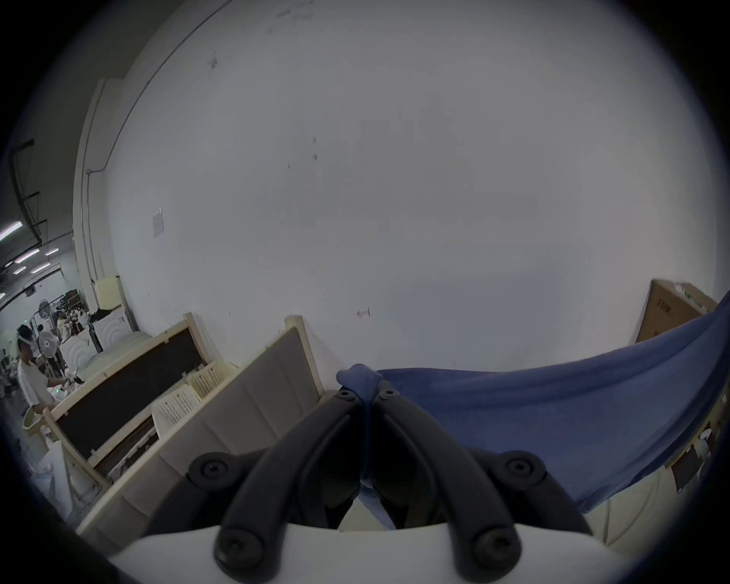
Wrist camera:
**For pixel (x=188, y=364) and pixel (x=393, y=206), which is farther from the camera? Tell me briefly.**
Measured from the camera, the farther of pixel (x=188, y=364) and pixel (x=393, y=206) is pixel (x=188, y=364).

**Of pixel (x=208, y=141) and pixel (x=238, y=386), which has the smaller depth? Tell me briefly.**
Of pixel (x=208, y=141) and pixel (x=238, y=386), the lower depth value goes to pixel (x=238, y=386).

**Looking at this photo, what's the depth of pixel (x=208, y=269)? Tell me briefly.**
The camera is separated from pixel (x=208, y=269) by 897 millimeters.

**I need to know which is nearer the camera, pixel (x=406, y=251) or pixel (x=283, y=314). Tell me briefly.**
Depth-wise, of pixel (x=406, y=251) and pixel (x=283, y=314), the nearer is pixel (x=406, y=251).

